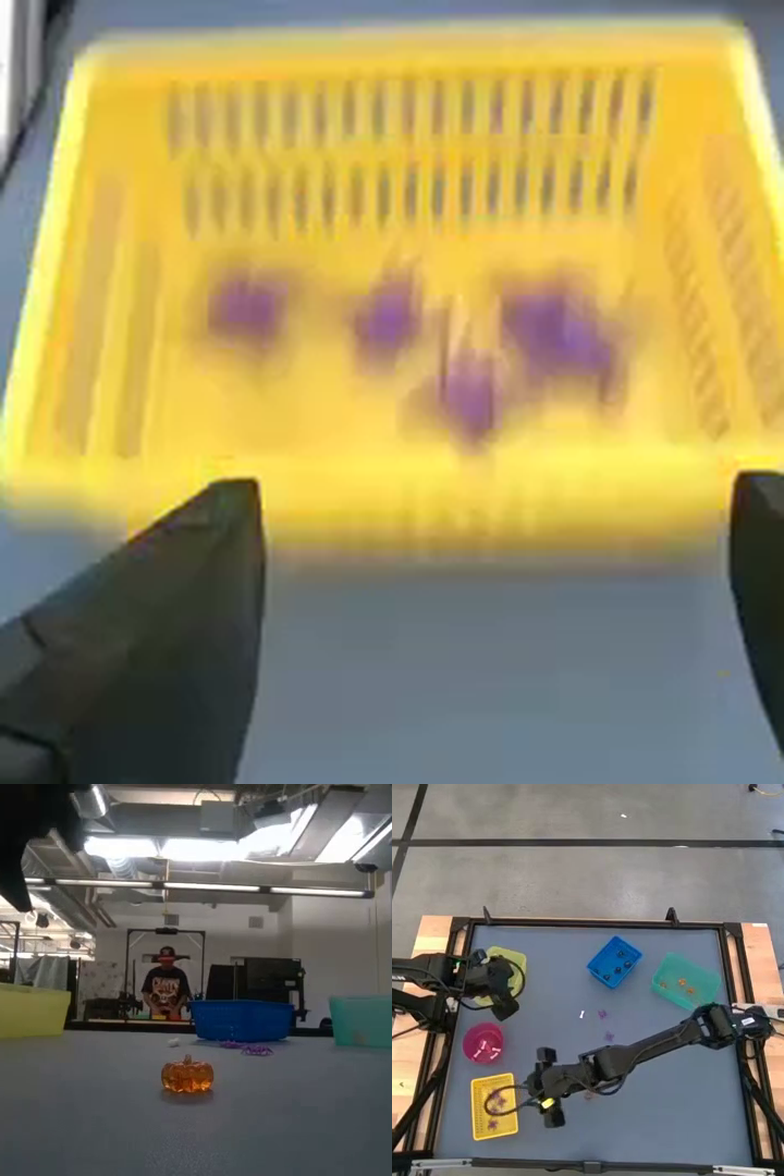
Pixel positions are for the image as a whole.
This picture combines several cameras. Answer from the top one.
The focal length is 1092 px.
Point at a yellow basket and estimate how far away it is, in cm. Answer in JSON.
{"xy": [102, 263], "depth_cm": 24.2}
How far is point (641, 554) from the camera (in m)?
0.240
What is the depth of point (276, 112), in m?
0.257
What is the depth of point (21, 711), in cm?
6.3
